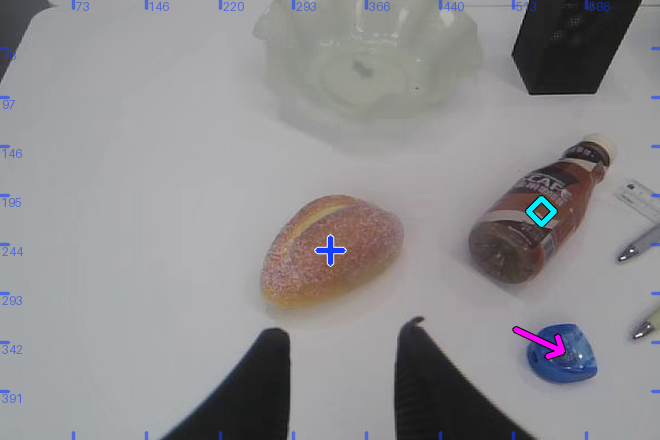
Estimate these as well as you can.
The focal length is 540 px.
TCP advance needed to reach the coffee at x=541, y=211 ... 26cm
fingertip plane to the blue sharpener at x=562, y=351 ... 21cm
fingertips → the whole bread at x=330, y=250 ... 24cm
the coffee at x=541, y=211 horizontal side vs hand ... Right
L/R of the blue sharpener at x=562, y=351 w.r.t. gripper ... Right
